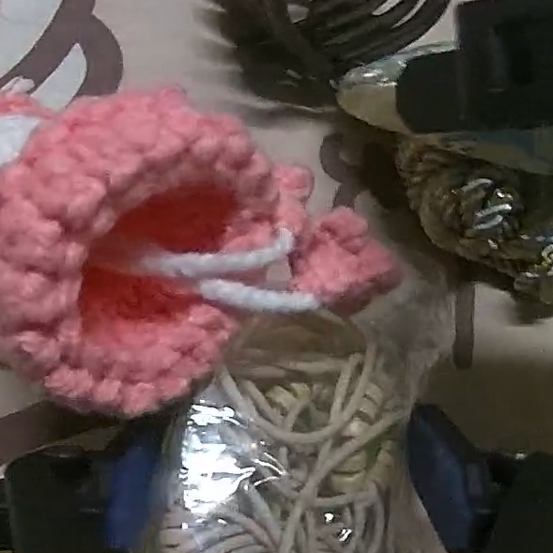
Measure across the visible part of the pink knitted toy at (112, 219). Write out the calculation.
Actual size ~ 4.9 cm
Opposite edges: (38, 384), (171, 90)
Size in pixels = sqrt((171 - 38)**2 + (384 - 90)**2) = 323 px
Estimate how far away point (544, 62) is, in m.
0.102
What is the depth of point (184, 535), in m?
0.123
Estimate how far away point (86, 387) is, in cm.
10.2
